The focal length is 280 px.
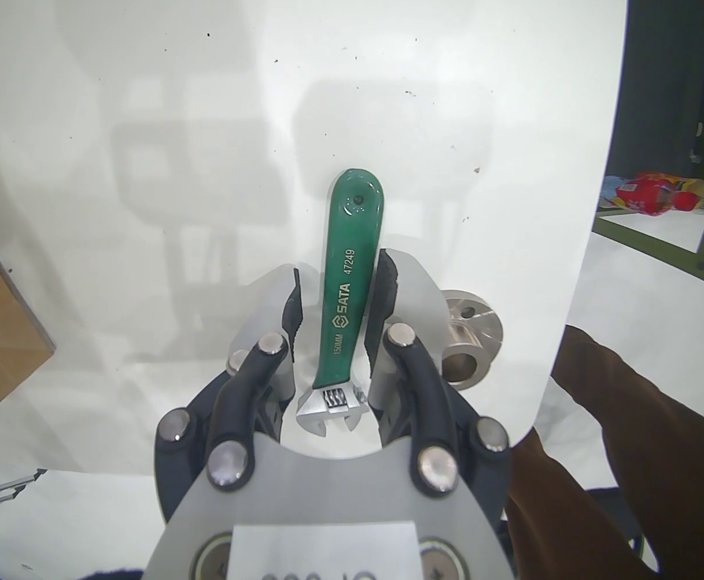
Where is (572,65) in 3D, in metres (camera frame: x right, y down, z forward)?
(0.077, -0.077, 0.087)

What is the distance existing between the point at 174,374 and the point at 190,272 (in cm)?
7.1

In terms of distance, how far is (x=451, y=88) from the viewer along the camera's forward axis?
0.092 m

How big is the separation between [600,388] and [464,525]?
644 millimetres

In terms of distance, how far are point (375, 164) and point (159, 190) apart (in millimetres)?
89

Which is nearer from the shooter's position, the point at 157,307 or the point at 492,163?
the point at 492,163

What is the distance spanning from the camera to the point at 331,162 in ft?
0.341

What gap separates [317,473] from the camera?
5.8 cm

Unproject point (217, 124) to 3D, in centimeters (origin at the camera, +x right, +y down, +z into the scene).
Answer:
(-5.1, -6.1, 9.7)

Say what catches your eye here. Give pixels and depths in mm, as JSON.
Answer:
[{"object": "counter", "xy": [211, 153], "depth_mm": 102}, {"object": "wrench", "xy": [350, 252], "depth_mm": 115}]

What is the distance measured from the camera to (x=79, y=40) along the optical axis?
0.080 m

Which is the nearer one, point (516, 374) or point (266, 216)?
point (266, 216)

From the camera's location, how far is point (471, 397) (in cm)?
16.6

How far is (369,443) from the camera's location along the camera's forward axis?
188mm

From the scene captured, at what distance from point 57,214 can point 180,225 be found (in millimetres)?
59

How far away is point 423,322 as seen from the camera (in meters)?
0.096

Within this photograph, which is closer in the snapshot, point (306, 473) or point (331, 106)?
point (306, 473)

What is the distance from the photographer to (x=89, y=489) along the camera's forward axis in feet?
4.540
